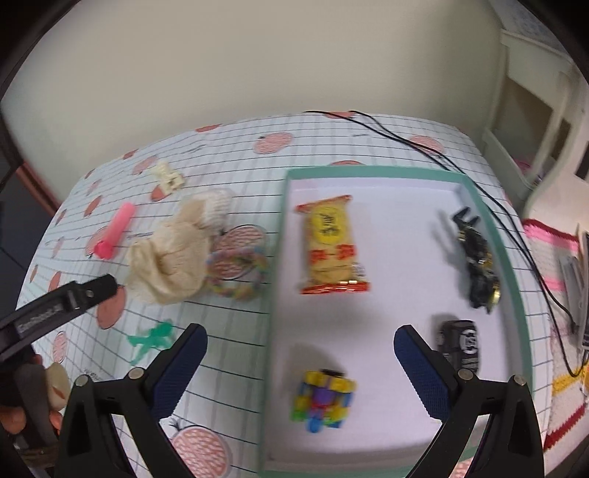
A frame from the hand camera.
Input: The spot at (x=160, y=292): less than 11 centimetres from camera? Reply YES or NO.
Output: NO.
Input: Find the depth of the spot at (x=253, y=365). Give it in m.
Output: 0.173 metres.
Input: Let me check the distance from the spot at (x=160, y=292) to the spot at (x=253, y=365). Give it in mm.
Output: 110 millimetres.
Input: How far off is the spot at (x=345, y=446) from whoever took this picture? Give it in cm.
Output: 12.7 centimetres.
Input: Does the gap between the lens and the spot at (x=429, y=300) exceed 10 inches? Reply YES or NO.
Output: NO.
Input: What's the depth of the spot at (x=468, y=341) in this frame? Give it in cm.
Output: 12.6 centimetres.
